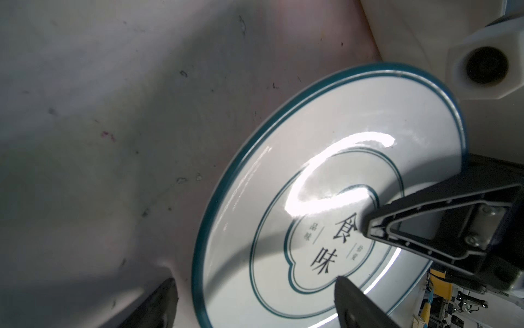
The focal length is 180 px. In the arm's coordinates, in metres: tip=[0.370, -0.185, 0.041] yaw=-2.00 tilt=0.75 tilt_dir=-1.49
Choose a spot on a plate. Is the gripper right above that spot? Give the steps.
Plate: pixel (283, 226)
Where the gripper would land: (248, 272)
Offset right in the image ≈ 0.020 m
Offset up in the image ≈ 0.020 m
Image right, in the arm's axes = (cos(yaw), sin(yaw)) = (cos(-2.00), sin(-2.00)) = (-0.416, -0.909)
Image up, in the arm's axes = (-sin(yaw), cos(yaw)) = (0.909, -0.416)
Move = offset right × image right + offset up × image up = 0.020 × (-0.416, -0.909) + 0.020 × (0.909, -0.416) = (0.010, -0.027) m
Target = tip + move = (0.370, -0.185) + (0.010, -0.027) = (0.380, -0.212) m
Distance to move = √(0.010² + (-0.027)²) = 0.029 m
Lined up (within 0.02 m)? 0.029 ≥ 0.02, so no
